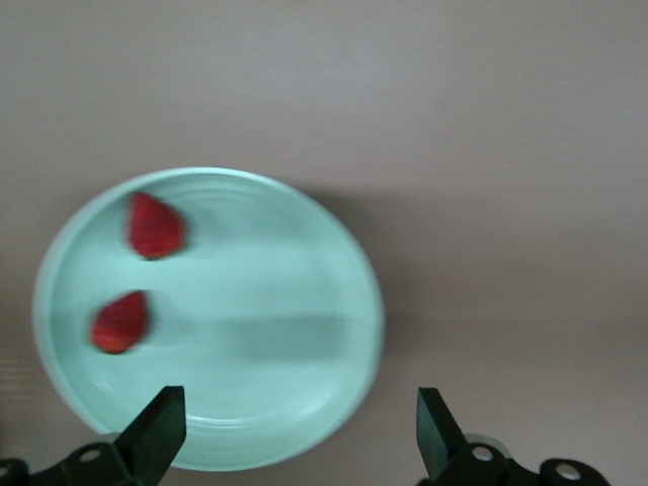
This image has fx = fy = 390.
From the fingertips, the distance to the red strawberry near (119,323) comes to 0.13 m.
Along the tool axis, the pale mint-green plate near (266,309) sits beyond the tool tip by 0.09 m.
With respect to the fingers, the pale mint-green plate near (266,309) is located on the left.
